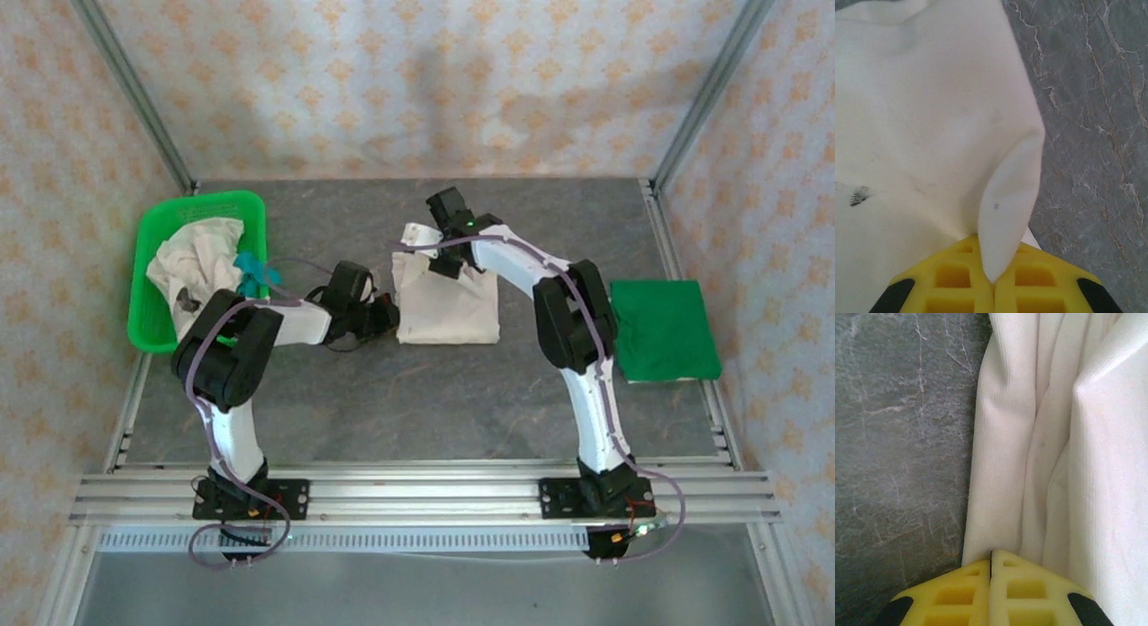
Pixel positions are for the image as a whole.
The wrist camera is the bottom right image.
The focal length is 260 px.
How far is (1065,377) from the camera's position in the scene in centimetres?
9.4

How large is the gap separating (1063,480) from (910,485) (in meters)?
0.057

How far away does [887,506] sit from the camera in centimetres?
6.8

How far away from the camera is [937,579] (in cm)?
7.2

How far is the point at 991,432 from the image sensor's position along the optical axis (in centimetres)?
8.2

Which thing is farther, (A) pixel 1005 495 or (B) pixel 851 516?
(A) pixel 1005 495

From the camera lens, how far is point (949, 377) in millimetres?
76

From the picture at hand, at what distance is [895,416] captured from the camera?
0.066 metres

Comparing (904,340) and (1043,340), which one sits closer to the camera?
(904,340)

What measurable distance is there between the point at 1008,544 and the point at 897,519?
0.131ft

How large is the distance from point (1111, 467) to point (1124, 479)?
0.018 meters

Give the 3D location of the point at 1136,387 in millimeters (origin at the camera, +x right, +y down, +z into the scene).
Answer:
(77, -44, 137)

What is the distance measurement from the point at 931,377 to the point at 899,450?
0.023 meters

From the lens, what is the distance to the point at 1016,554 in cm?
9.2

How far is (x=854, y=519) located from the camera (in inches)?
2.46

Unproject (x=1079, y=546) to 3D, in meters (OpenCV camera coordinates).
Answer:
(0.033, 0.029, 0.096)
